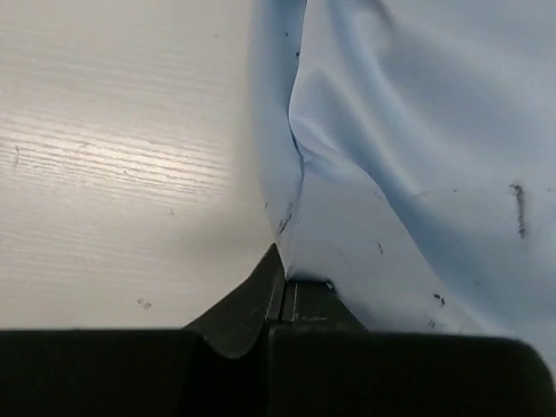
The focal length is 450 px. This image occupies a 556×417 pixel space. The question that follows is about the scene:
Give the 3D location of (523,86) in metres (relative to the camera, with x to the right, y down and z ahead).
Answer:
(0.128, -0.064, 0.226)

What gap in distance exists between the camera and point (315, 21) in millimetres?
232

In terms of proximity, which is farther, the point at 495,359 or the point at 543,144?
the point at 543,144

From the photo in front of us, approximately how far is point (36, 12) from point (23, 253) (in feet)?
0.481

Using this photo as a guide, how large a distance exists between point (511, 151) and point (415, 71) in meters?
0.065

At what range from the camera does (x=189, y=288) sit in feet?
0.956

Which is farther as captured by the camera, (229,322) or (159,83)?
(159,83)

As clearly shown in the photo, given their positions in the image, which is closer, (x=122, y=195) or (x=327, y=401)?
(x=327, y=401)

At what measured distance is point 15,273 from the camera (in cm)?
27.7

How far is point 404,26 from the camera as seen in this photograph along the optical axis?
228 mm

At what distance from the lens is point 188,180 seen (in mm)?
292

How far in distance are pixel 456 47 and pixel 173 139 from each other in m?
0.176

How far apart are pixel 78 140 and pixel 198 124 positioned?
7.3cm

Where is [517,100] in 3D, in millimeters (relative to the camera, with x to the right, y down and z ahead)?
(125, -57, 226)

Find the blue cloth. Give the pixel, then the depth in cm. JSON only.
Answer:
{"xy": [456, 99], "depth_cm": 22.8}

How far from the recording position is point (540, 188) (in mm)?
220

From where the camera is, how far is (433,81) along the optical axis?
229 millimetres

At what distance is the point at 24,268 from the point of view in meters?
0.278
